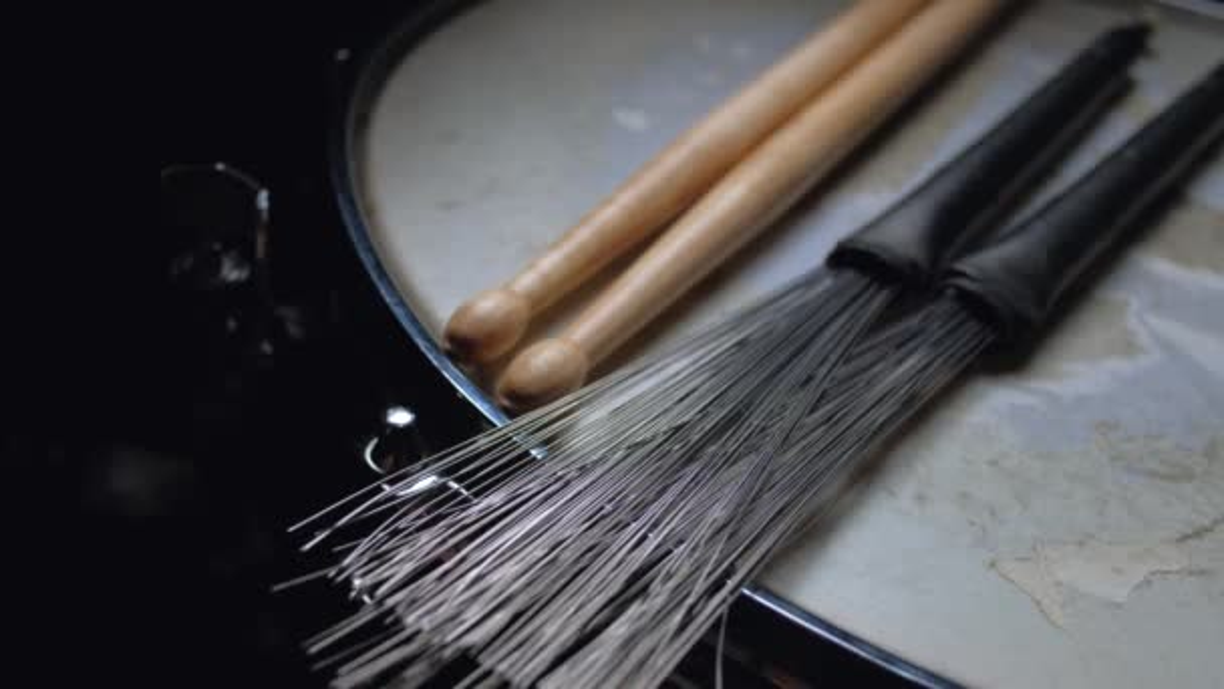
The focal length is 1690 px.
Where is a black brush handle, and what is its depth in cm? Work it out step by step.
Pixel: (993, 166)
Endpoints: (868, 270), (1146, 37)
Apparent size = √((1146 - 868)² + (270 - 37)²) = 363 px
True size ≈ 6.6 cm
Depth = focal length × true size / apparent size = 1690 × 6.6 / 363 = 30.7 cm
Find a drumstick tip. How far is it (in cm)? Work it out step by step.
Pixel: (542, 375)
Endpoints: (498, 397), (584, 353)
Apparent size = √((584 - 498)² + (397 - 353)²) = 97 px
True size ≈ 1.5 cm
Depth = focal length × true size / apparent size = 1690 × 1.5 / 97 = 26.1 cm
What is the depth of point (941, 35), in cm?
34.4
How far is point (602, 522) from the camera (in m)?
0.24
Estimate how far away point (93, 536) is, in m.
0.41
